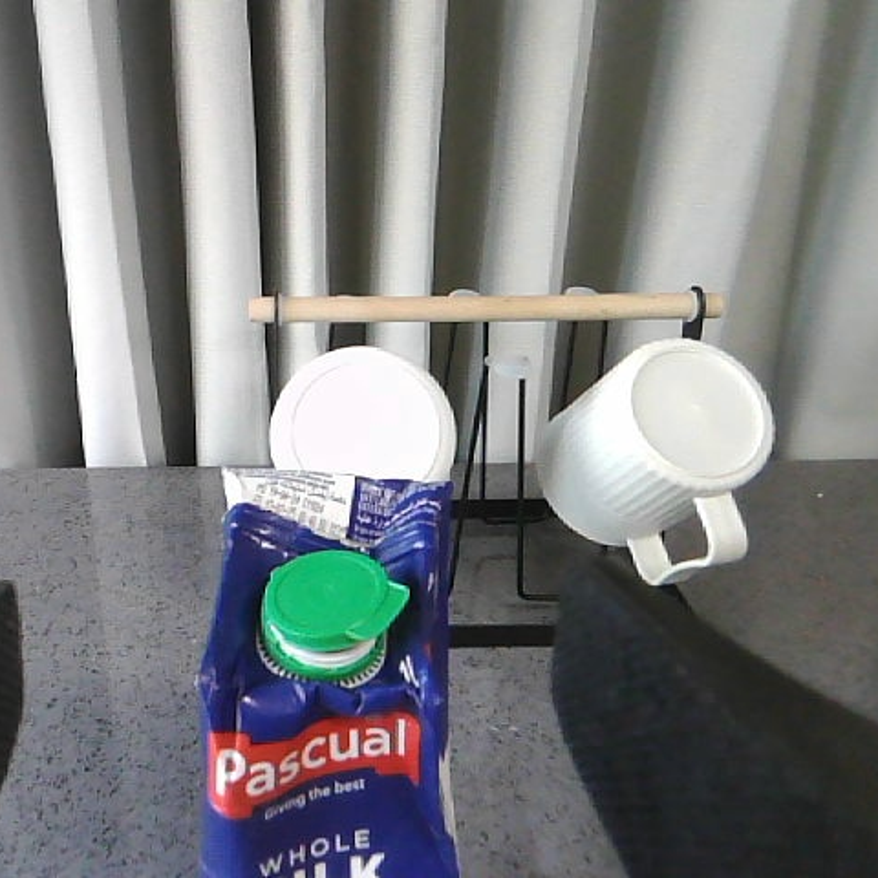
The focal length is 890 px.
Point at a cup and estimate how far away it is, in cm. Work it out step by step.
Location: (670, 430)
Edge pixels: (588, 538), (762, 390)
Size in pixels = √((762 - 588)² + (538 - 390)²) = 228 px
Physical size ≈ 11.2 cm
Distance = focal length · physical size / size in pixels = 890 · 11.2 / 228 = 43.7 cm
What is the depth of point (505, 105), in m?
0.55
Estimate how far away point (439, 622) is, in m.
0.22
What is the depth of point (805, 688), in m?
0.08
